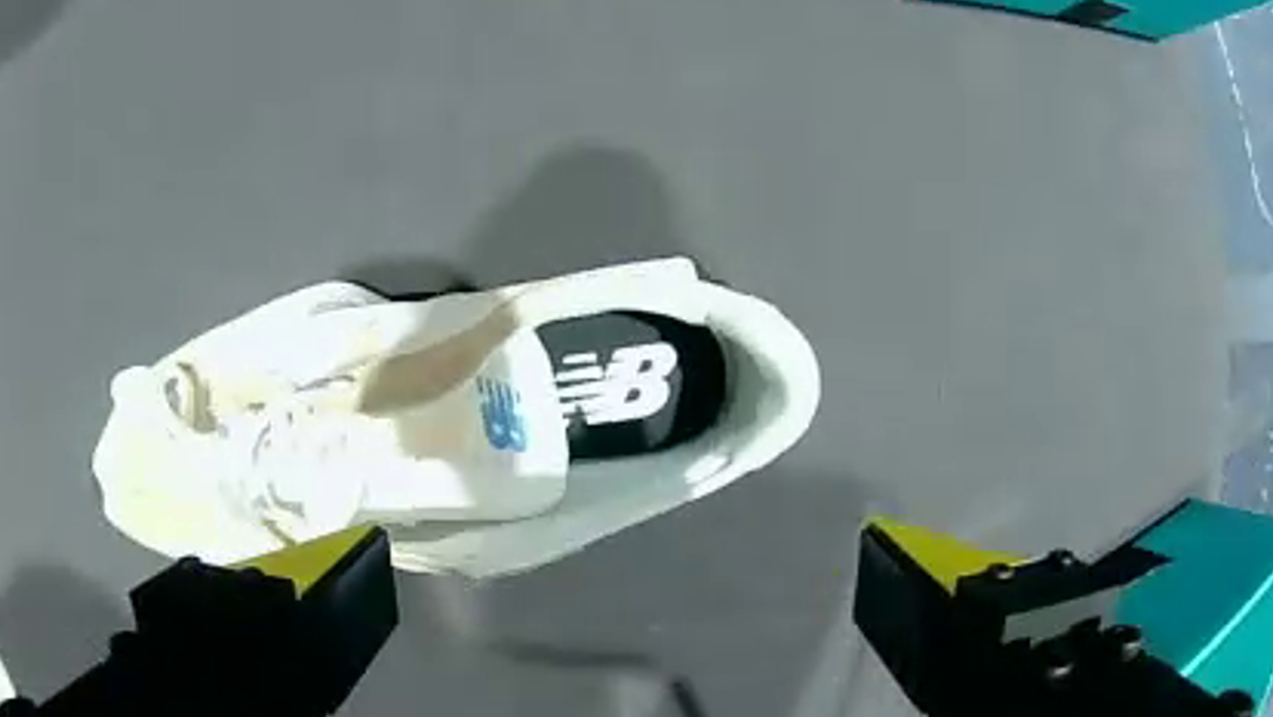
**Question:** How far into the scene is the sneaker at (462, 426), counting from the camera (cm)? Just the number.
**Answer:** 20

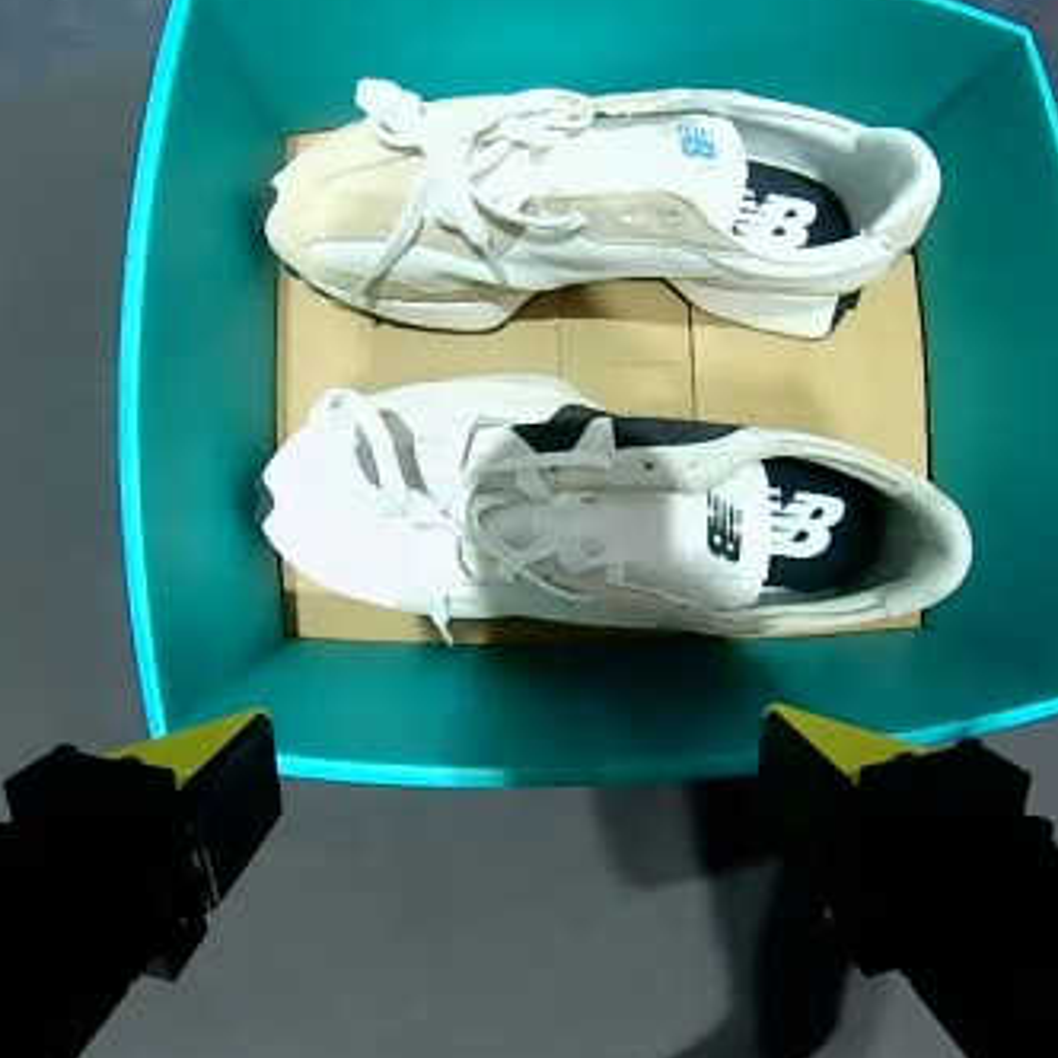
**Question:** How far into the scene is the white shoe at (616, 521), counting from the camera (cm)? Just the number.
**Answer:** 23

